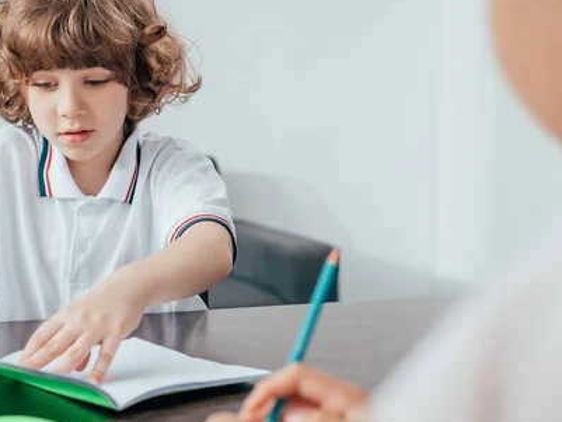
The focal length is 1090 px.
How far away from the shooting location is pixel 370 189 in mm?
3983

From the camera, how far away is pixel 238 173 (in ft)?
12.5

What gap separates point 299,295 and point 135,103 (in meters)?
1.24

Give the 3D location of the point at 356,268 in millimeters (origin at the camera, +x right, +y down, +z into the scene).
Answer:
(278, 211, 4006)

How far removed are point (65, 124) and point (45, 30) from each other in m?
0.13

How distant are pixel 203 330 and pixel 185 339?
53 mm

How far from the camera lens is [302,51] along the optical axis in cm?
384

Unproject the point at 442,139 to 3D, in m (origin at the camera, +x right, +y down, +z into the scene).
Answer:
(0.59, -0.26, 3.95)

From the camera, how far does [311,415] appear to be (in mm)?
690

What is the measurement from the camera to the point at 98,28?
1457 millimetres

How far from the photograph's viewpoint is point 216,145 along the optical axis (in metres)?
3.77

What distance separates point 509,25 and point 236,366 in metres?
0.75

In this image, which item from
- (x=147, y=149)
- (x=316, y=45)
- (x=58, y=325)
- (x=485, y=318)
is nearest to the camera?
(x=485, y=318)

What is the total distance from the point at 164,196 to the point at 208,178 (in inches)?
2.7

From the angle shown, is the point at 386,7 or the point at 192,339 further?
the point at 386,7

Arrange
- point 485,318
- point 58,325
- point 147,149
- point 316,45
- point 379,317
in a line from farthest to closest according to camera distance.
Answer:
point 316,45, point 147,149, point 379,317, point 58,325, point 485,318

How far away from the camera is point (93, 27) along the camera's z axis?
4.76 feet

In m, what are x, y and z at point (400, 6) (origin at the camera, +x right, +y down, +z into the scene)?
(0.43, -0.74, 3.94)

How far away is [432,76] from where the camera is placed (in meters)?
3.95

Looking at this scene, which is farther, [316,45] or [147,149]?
[316,45]

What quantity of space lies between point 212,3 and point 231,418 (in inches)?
129

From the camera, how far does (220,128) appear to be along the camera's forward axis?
3771 millimetres

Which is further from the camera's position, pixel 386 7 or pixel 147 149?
pixel 386 7
